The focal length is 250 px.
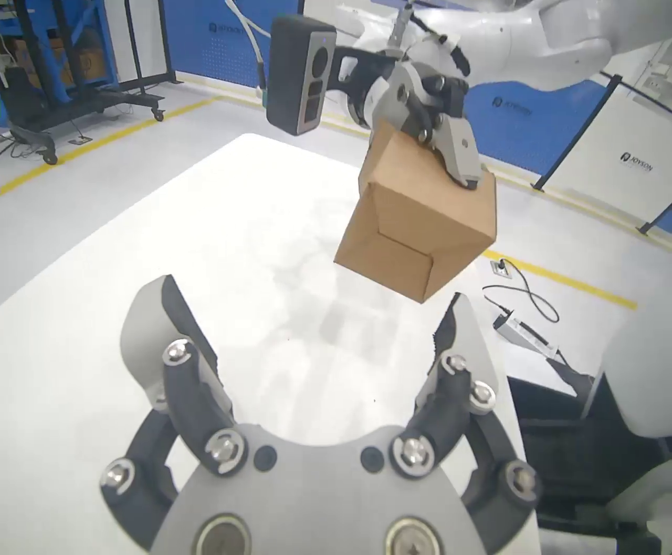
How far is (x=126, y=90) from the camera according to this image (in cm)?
231.0

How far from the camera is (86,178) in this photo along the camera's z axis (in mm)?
1370

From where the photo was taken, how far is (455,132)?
0.159 meters

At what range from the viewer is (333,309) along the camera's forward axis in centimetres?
33.7

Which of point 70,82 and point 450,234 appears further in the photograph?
point 70,82

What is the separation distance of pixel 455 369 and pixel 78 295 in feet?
1.207

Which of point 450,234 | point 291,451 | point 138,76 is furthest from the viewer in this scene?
point 138,76

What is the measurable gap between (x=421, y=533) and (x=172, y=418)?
2.54 inches

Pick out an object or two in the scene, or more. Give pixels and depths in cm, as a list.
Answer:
- table (157,235): 35.4 cm
- carton (424,232): 15.3 cm

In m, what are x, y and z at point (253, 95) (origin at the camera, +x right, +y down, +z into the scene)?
(-0.770, -2.137, 2.803)

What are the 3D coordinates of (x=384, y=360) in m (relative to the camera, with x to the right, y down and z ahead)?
(0.077, 0.094, 0.302)

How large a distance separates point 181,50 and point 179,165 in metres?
2.158

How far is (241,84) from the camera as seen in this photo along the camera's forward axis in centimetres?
275.5

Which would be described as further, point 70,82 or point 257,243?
point 70,82

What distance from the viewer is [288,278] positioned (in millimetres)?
356

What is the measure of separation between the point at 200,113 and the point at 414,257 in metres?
2.951

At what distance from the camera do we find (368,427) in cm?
24.7

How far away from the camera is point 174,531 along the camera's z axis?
0.046 metres
